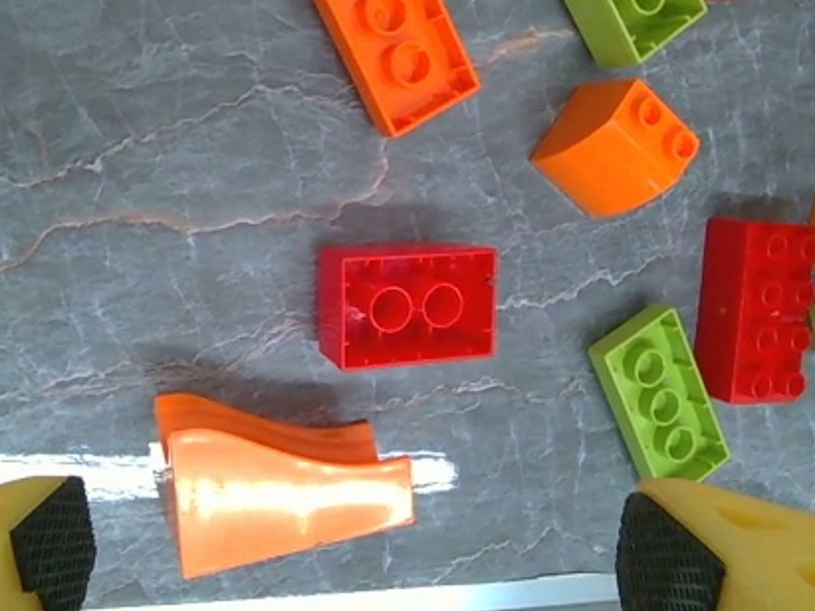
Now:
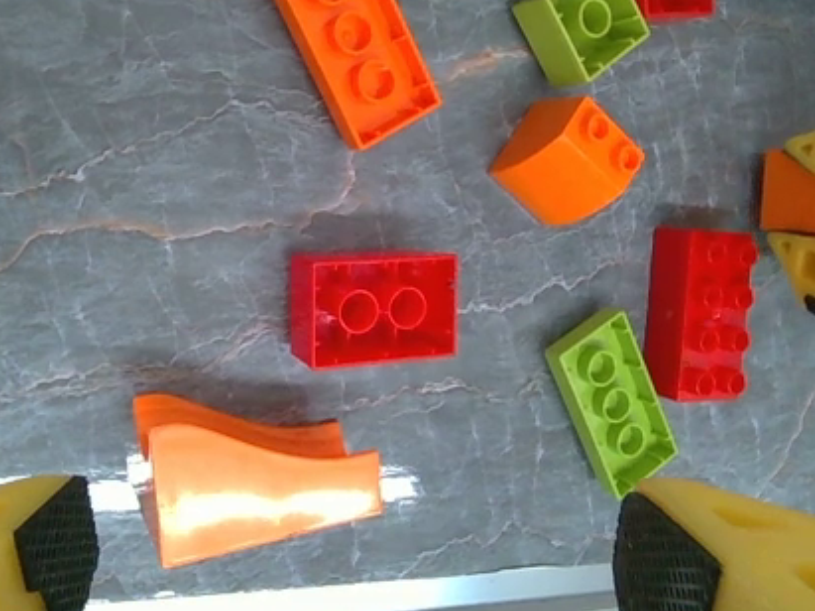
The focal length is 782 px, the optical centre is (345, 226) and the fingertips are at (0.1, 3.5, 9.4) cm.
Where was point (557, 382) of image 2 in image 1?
[601, 382]
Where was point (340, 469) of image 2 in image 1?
[368, 475]
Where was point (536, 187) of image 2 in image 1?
[581, 176]
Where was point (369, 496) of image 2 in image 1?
[400, 503]
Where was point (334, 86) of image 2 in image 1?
[365, 69]
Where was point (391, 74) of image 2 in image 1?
[427, 55]
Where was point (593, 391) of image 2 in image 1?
[640, 392]
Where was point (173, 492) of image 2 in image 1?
[194, 498]
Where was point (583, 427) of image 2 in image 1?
[629, 429]
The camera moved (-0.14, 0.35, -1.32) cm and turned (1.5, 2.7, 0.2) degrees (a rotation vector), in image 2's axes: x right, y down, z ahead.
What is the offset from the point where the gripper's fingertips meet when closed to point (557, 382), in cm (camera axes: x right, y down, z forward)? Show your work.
In image 1: (601, 382)
Lens distortion: small
Without the rotation = (601, 382) rotated by (-1.5, -2.7, -0.2) degrees = (563, 400)
Shift in y = 400 - 382 = 18 px
Pixels from centre = 400 - 226 = 174 px
Depth = (focal length * move down - pixels from centre * move ahead) / shift = (782 * 0.35 - 174 * (-1.32)) / 18 = (273.7 - (-229.68)) / 18 = 503.38 / 18 = 28.0 cm
Right of the camera = (x - centre x) * depth / focal length = (557 - 345) * 28.0 / 782 = 7.6 cm
Down from the camera = (y - centre y) * depth / focal length = (382 - 226) * 28.0 / 782 = 5.6 cm
From the fingertips = (right, down, depth) - fingertips = (7.6, 5.6, 28.0) - (0.1, 3.5, 9.4) = (7.5, 2.1, 18.6) cm
Between the fingers? no
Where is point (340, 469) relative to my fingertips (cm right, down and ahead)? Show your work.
In image 1: (368, 475)
Lens distortion: small
Without the rotation = (368, 475) rotated by (-1.5, -2.7, -0.2) degrees = (332, 498)
Shift in y = 498 - 469 = 29 px
Pixels from centre = 498 - 226 = 272 px
Depth = (focal length * move down - pixels from centre * move ahead) / shift = (782 * 0.35 - 272 * (-1.32)) / 29 = (273.7 - (-359.04)) / 29 = 632.74 / 29 = 21.8 cm
Right of the camera = (x - centre x) * depth / focal length = (340 - 345) * 21.8 / 782 = -0.1 cm
Down from the camera = (y - centre y) * depth / focal length = (469 - 226) * 21.8 / 782 = 6.8 cm
From the fingertips = (right, down, depth) - fingertips = (-0.1, 6.8, 21.8) - (0.1, 3.5, 9.4) = (-0.2, 3.3, 12.4) cm
Between the fingers? no
